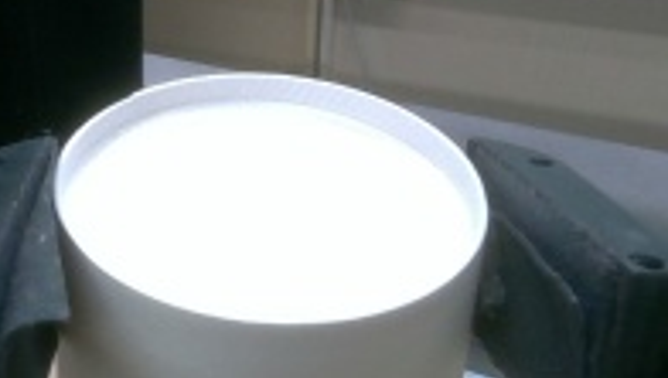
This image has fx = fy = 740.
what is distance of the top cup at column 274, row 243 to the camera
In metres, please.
Around 0.084 m.
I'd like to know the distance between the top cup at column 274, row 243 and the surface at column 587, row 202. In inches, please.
Around 1.4 in.
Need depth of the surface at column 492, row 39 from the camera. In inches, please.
Around 59.7 in.
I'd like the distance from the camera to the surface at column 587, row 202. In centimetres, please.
Around 8.8 cm.
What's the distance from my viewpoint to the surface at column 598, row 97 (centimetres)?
Around 148.5 cm.
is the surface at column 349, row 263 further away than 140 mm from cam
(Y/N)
N.
